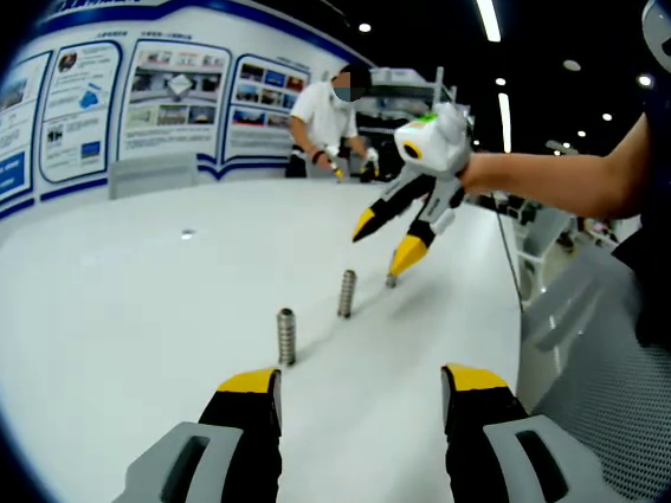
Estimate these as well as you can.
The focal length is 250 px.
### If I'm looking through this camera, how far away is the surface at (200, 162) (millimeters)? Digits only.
1870

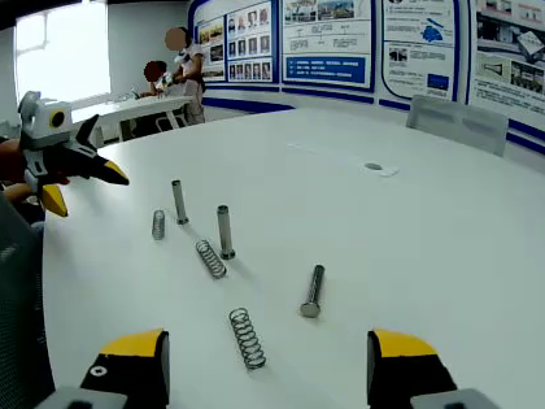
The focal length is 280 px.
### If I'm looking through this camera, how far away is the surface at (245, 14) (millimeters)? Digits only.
2910

